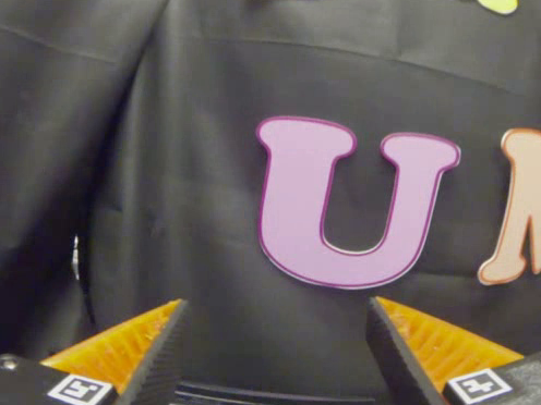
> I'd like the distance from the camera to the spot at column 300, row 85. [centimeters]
I'd say 50.1 centimetres.
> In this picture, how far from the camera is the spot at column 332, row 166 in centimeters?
I'd estimate 50.5 centimetres.
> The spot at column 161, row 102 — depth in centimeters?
I'd say 50.7 centimetres.
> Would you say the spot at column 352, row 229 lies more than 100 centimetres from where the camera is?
no
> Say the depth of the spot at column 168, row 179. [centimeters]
That's 52.3 centimetres.
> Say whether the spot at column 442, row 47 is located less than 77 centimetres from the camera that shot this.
yes
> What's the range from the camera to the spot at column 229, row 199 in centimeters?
About 52.8 centimetres.
